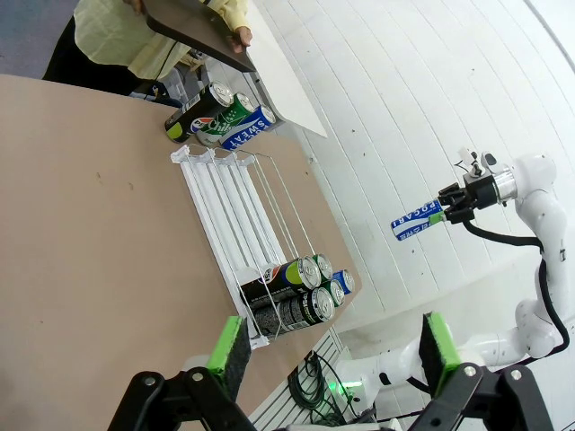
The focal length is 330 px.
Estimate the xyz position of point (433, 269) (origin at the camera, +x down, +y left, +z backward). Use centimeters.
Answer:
(30.0, -87.3, -180.2)

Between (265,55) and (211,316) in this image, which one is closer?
(211,316)

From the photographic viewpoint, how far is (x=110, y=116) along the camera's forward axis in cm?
46.7

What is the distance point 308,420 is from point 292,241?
0.506 meters

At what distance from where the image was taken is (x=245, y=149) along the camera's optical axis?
819mm

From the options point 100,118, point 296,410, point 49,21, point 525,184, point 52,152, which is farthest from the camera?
point 49,21

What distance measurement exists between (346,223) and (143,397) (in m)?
2.005

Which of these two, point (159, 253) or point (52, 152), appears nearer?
point (52, 152)

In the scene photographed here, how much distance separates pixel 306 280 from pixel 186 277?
18.6 centimetres

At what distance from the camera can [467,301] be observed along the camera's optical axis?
1.708m

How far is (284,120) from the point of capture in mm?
1260

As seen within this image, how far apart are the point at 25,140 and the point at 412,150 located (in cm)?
187.9

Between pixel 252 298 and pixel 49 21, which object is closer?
pixel 252 298

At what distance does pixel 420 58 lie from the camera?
1.735 meters

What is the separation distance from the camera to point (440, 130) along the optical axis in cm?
173.1

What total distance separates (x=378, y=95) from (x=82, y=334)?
6.515 feet

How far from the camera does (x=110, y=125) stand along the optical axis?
0.463 meters

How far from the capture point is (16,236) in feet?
0.904

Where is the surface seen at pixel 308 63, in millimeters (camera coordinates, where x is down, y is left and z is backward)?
(-1078, -146, -2071)

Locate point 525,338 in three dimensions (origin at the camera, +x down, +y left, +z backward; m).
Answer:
(0.324, -0.651, -0.681)

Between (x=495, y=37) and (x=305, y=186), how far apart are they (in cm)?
165.0

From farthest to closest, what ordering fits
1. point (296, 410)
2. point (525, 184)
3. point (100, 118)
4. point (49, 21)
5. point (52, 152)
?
1. point (49, 21)
2. point (296, 410)
3. point (525, 184)
4. point (100, 118)
5. point (52, 152)

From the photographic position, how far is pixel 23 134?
12.49 inches
